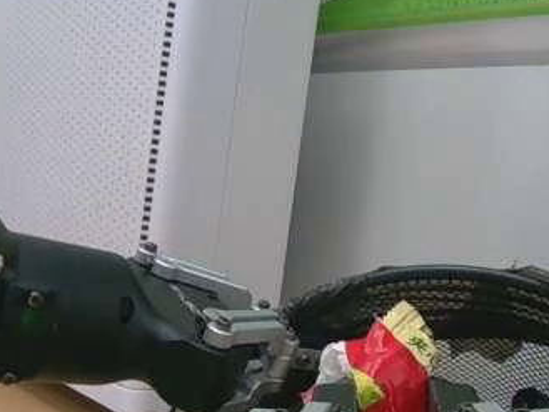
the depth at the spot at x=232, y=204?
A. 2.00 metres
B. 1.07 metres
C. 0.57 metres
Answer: B
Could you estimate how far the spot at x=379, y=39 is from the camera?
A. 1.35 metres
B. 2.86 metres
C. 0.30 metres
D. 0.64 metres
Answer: A
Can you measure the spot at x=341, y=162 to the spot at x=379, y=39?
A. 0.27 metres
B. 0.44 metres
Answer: A
